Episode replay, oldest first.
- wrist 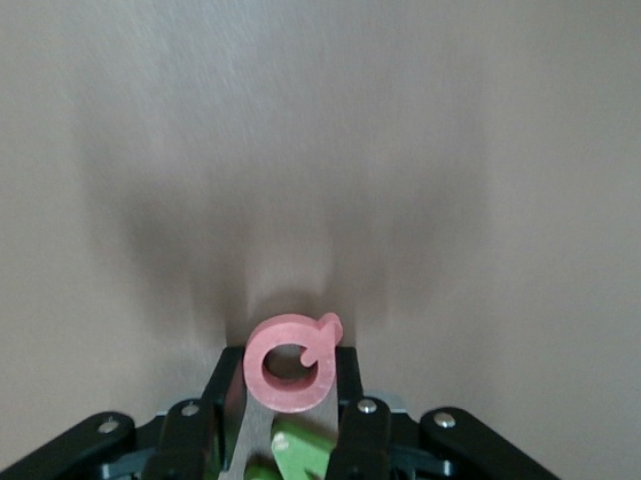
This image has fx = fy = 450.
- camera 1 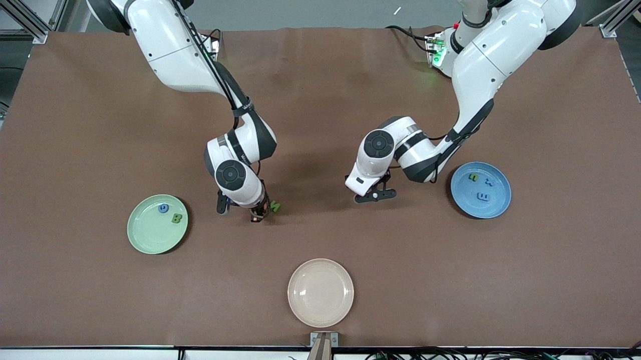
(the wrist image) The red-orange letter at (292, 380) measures 1.2 inches across.
